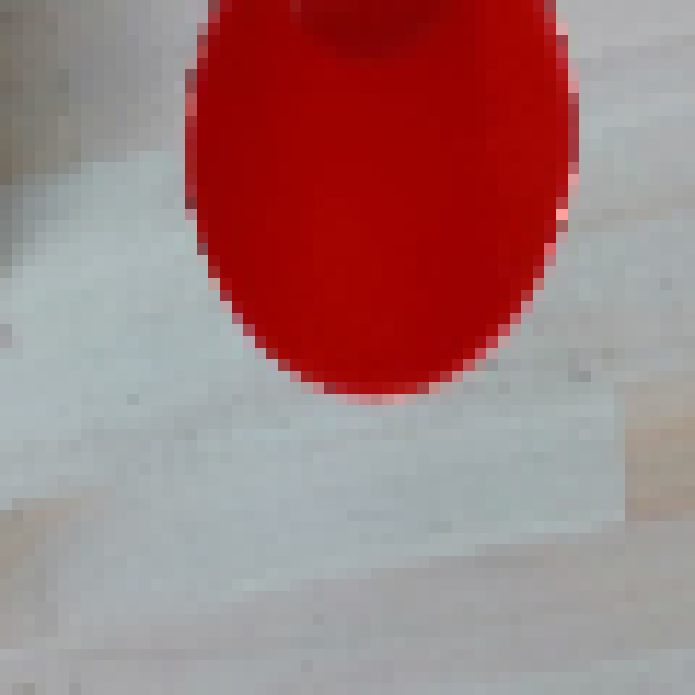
Seen from the camera, the point at (260, 306) lies at a depth of 270 mm.
The camera is separated from the red cup at pixel (388, 121) by 324 mm.
The camera is separated from the point at (469, 330) by 268 mm.
